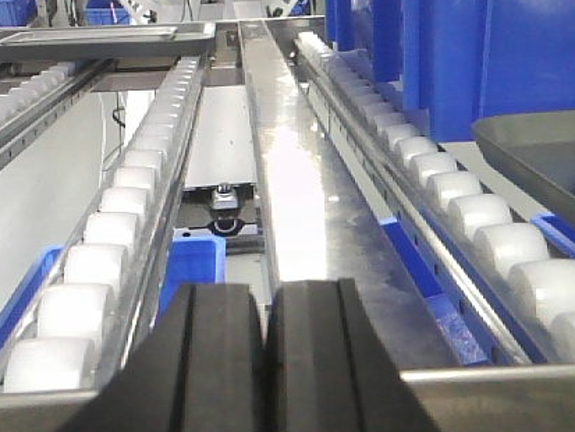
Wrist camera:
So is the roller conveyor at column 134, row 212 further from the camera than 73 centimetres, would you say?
no
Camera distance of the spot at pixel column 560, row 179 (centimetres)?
Depth: 33.7 centimetres.
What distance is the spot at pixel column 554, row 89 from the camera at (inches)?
That's 15.3 inches.
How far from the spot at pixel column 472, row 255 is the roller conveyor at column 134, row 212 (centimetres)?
15.2 centimetres
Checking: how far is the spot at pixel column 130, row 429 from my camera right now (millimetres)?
76 millimetres.
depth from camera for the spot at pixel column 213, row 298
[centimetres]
The spot at pixel column 213, row 298 sits about 10.5 centimetres away.
